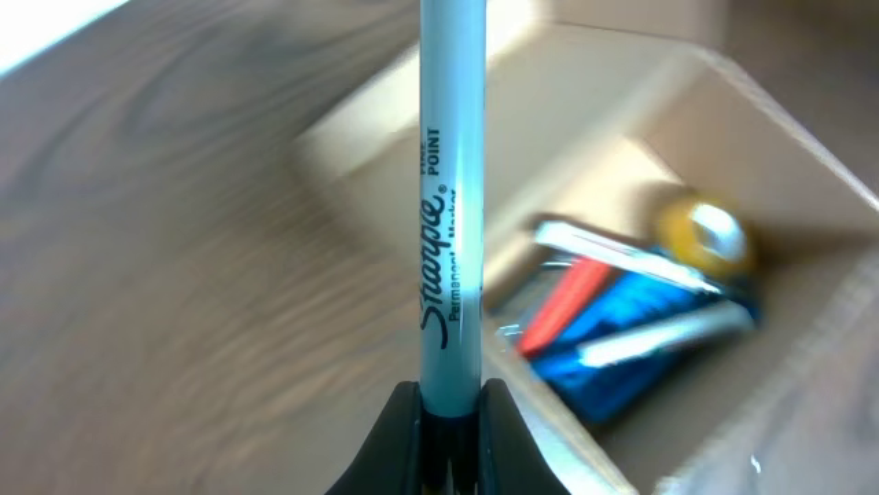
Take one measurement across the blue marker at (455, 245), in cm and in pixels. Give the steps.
Actual span ≈ 1.1 cm
Edge pixels: (420, 245), (482, 245)
Span in the image = 482 − 420 = 62 px
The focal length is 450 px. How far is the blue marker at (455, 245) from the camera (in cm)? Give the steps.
Depth = focal length × actual span / span in the image = 450 × 1.1 / 62 = 8.0 cm
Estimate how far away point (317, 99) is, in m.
0.339
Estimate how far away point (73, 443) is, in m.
0.292
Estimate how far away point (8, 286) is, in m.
0.313
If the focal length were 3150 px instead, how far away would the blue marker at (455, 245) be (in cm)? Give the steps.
Depth = focal length × actual span / span in the image = 3150 × 1.1 / 62 = 55.9 cm
